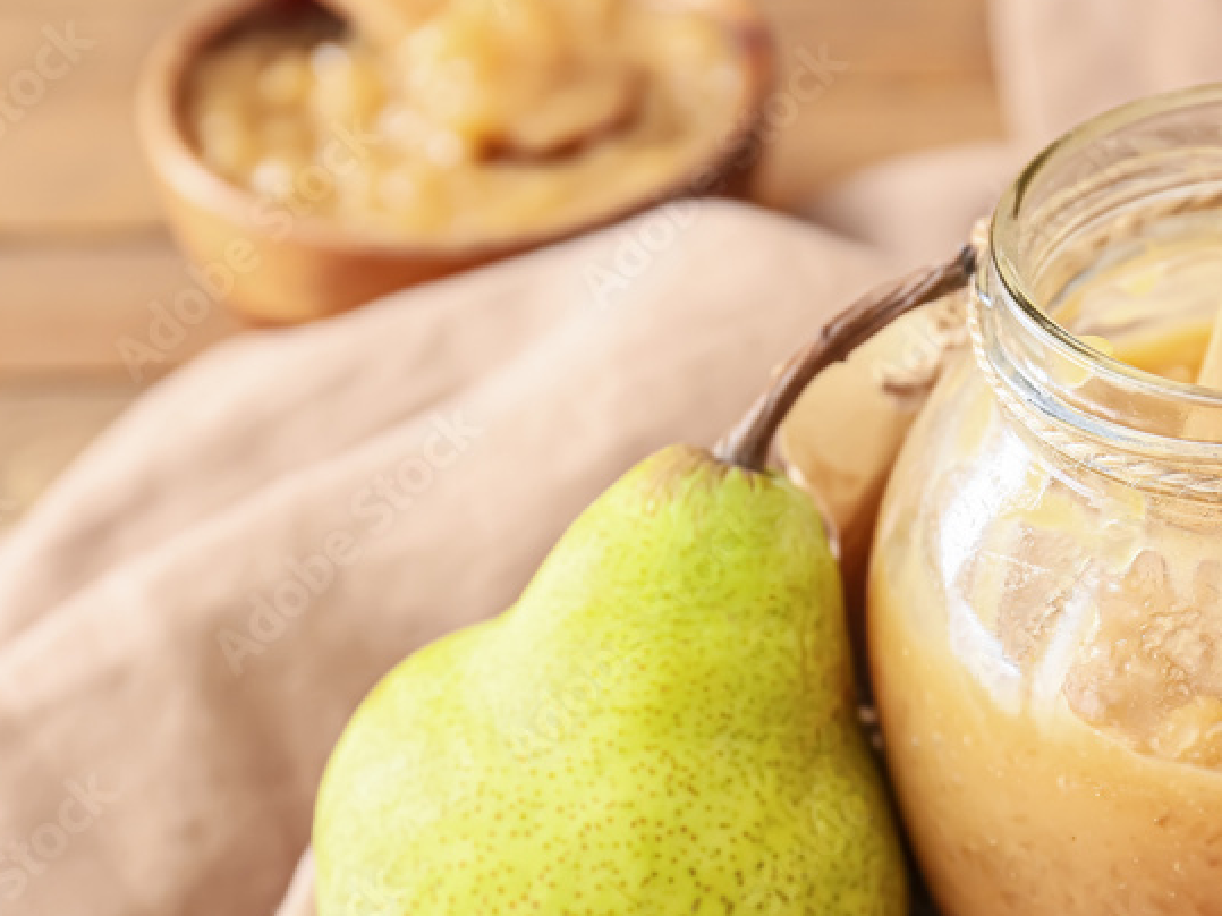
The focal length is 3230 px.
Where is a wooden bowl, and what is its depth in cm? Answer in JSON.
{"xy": [382, 264], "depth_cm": 50.7}
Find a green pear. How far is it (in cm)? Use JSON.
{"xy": [620, 835], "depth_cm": 36.1}
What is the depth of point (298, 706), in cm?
43.4
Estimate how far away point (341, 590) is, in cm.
43.5
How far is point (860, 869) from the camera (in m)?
0.374
